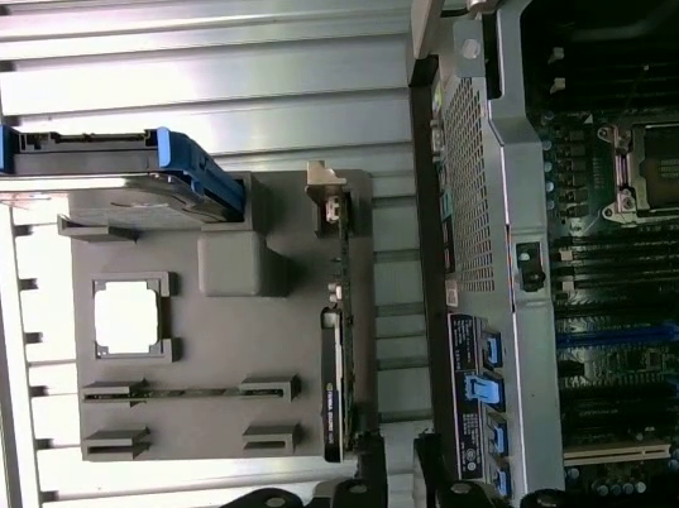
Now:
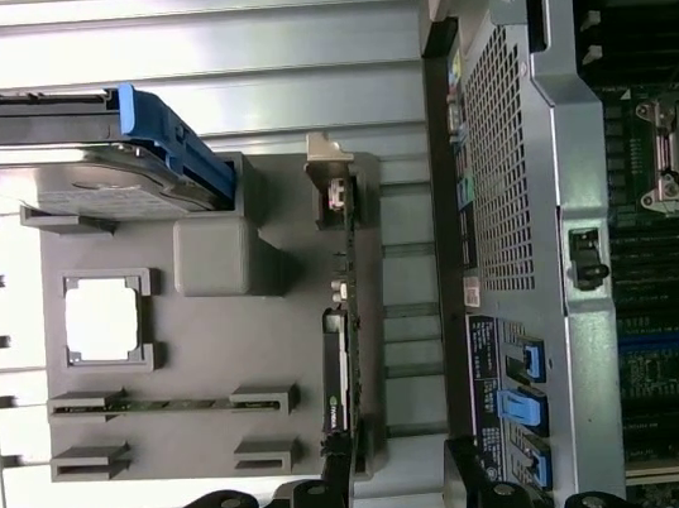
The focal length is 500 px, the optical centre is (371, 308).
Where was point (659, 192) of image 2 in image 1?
[618, 205]
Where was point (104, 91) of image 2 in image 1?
[144, 131]
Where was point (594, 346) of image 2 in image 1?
[537, 337]
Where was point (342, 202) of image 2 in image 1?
[337, 216]
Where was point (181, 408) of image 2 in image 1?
[196, 396]
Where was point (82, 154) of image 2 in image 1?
[124, 181]
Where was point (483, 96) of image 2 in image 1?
[457, 126]
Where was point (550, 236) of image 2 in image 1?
[502, 248]
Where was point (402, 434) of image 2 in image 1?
[392, 420]
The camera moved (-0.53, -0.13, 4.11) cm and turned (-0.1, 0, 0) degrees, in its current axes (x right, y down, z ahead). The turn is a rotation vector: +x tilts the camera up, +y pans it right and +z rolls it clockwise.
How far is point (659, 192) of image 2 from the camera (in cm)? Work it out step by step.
Same point in image 1: (618, 205)
Lens distortion: small
Without the rotation = (618, 205) rotated by (0.1, 0, 0) degrees = (618, 204)
Disparity in x = 618 - 659 = -41 px
Pixels from centre = 618 - 371 = 247 px
Depth = (focal length × move right - pixels from centre × move ahead) / disparity = (500 × (-0.53) - 247 × 4.11) / (-41) = (-265 - 1015.17) / (-41) = -1280.17 / (-41) = 31.2 cm
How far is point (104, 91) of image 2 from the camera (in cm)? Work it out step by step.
Same point in image 1: (144, 131)
Lens distortion: small
Without the rotation = (144, 131) rotated by (0.1, 0, 0) degrees = (144, 130)
Disparity in x = 144 - 104 = 40 px
Pixels from centre = 144 - 371 = -227 px
Depth = (focal length × move right - pixels from centre × move ahead) / disparity = (500 × (-0.53) - (-227) × 4.11) / 40 = (-265 - (-932.97)) / 40 = 667.97 / 40 = 16.7 cm
